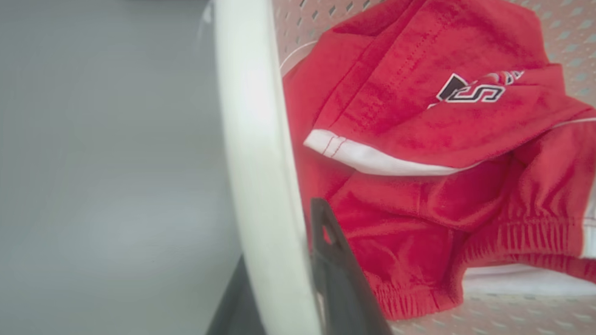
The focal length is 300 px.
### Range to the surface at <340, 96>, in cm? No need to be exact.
Maybe 19 centimetres.

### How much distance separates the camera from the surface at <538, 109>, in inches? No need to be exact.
It's about 6 inches away.

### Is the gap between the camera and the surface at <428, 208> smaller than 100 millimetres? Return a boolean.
false

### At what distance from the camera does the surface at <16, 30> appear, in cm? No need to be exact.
Close to 21 centimetres.

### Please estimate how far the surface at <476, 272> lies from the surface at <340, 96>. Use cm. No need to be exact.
Somewhere around 14 centimetres.

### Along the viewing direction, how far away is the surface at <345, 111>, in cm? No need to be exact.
Looks like 18 centimetres.

